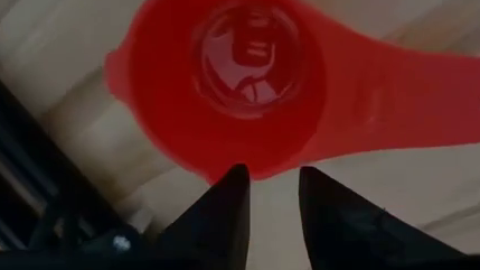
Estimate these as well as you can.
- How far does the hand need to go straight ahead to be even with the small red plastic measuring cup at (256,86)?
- 6 cm
